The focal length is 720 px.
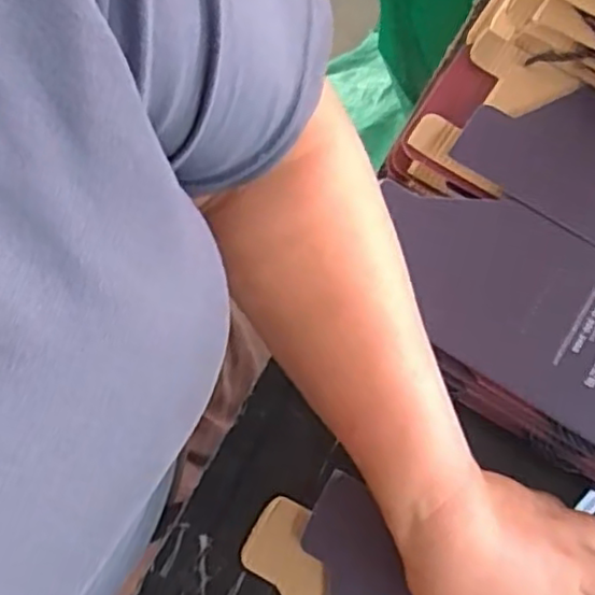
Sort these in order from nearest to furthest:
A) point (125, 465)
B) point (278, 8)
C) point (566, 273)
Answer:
point (125, 465)
point (278, 8)
point (566, 273)

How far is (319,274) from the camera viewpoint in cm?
32.8

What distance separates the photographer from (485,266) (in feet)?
1.324

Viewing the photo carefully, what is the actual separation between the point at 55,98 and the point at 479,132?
30.4cm

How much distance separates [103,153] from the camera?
19.1 centimetres

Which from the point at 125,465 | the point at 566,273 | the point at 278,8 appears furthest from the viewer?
the point at 566,273

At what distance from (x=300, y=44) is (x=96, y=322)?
161 mm

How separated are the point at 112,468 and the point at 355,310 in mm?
134

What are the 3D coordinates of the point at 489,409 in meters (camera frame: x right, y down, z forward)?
(0.113, 0.065, 0.414)

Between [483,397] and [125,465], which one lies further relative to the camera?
[483,397]

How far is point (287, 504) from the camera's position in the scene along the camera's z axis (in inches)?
16.64

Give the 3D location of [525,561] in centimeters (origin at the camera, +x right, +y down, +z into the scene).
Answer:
(10.8, 12.3, 33.5)

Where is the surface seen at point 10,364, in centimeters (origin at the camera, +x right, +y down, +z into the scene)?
(-7.3, 1.6, 19.6)

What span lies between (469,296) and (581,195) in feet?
0.296

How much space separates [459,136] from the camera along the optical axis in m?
0.427

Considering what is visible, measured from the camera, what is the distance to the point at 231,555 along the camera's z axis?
0.419 metres

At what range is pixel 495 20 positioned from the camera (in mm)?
440

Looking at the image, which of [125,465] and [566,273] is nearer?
[125,465]

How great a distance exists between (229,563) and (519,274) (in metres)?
0.230

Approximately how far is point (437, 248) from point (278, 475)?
161mm

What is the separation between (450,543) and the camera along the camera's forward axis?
335mm

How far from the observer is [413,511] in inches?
13.32
